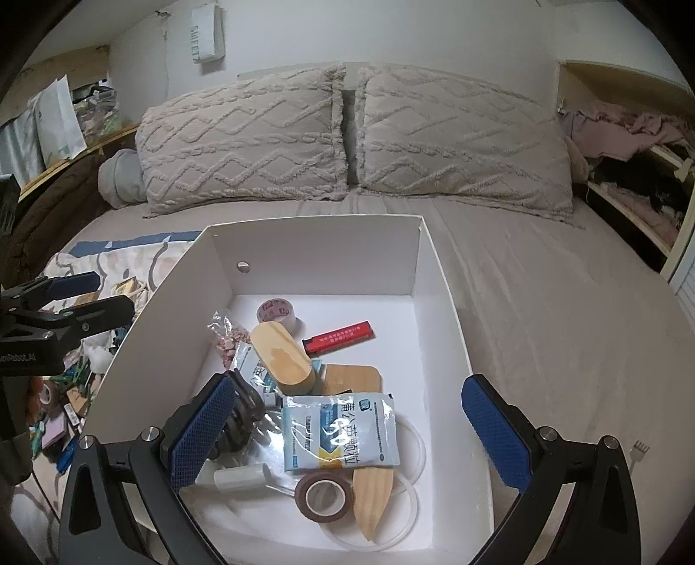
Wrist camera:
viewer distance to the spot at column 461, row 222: 53.2cm
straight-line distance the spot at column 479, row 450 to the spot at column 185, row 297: 29.1cm
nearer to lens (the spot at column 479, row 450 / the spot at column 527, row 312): The spot at column 479, row 450
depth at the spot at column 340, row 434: 18.9cm
